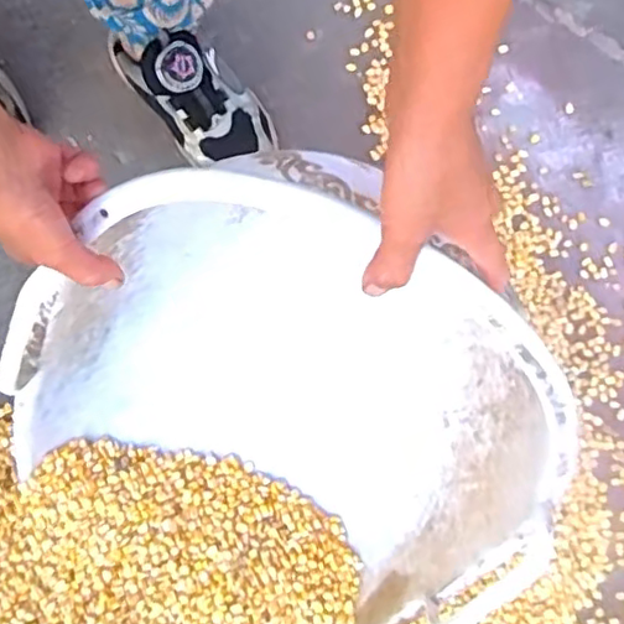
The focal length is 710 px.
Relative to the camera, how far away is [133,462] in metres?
0.643

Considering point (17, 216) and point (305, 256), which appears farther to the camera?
point (305, 256)

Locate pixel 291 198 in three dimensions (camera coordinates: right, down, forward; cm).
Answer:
(-1.2, -6.6, 41.3)

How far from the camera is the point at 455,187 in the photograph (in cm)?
35.8

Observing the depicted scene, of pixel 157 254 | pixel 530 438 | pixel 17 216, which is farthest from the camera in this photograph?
pixel 157 254

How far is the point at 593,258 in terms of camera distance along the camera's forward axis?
752 mm

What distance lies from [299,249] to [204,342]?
0.126 metres

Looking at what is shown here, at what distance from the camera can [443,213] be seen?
367 millimetres

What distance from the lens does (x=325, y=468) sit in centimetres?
65.5

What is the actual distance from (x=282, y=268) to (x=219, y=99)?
0.205 meters

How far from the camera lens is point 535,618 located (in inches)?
26.25

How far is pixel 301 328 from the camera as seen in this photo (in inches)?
25.92

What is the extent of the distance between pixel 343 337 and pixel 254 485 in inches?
6.22

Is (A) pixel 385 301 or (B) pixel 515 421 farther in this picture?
(A) pixel 385 301

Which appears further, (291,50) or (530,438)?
(291,50)

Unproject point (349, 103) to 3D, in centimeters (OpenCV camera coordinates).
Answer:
(4.1, -22.9, 78.5)

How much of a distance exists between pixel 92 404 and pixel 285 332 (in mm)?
189

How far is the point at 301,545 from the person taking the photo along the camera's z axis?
0.634m

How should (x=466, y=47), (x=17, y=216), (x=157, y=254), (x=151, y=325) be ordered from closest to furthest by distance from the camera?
(x=466, y=47) → (x=17, y=216) → (x=157, y=254) → (x=151, y=325)

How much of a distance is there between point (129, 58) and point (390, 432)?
46.5cm

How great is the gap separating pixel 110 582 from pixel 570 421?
0.411 m

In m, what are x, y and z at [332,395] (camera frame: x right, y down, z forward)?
(0.019, 0.077, 0.654)

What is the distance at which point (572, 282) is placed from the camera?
0.748 metres
